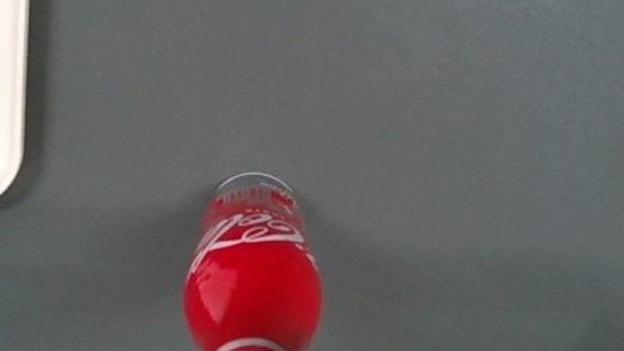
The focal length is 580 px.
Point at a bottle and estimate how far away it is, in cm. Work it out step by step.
Position in the image: (252, 291)
Edge pixels: (189, 323), (317, 323)
Span in the image = 317 − 189 = 128 px
True span ≈ 4.3 cm
Distance = focal length × true span / span in the image = 580 × 4.3 / 128 = 19.5 cm
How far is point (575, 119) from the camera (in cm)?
31.7
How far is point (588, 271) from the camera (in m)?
0.34
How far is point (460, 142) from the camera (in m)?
0.32
